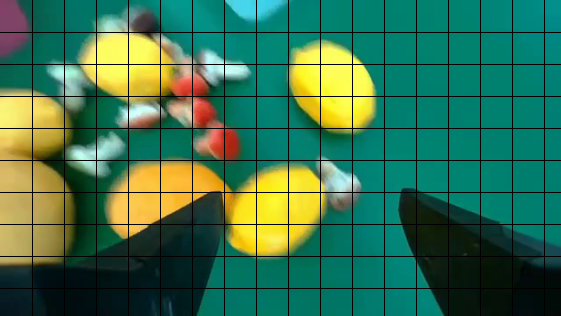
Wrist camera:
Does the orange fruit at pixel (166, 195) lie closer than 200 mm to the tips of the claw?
yes
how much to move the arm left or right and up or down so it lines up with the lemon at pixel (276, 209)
Jog 13 mm to the left and 41 mm down.
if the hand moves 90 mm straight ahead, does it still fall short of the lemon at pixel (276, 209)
no
